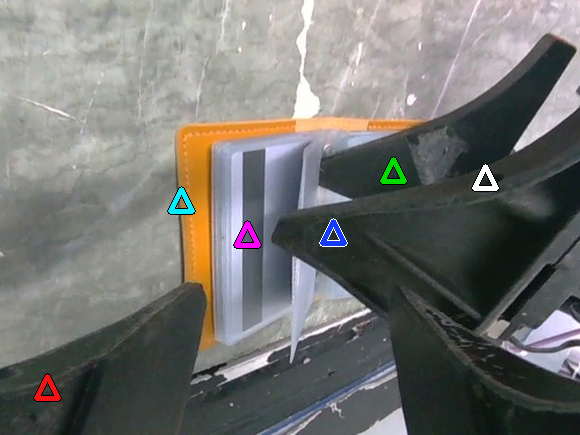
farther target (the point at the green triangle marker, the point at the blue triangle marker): the point at the green triangle marker
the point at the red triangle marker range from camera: 6.5 centimeters
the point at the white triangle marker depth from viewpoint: 13.6 centimeters
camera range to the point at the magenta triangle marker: 20.8 centimeters
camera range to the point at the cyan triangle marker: 19.1 centimeters
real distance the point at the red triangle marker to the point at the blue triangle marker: 10.2 centimeters
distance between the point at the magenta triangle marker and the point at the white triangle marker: 10.8 centimeters
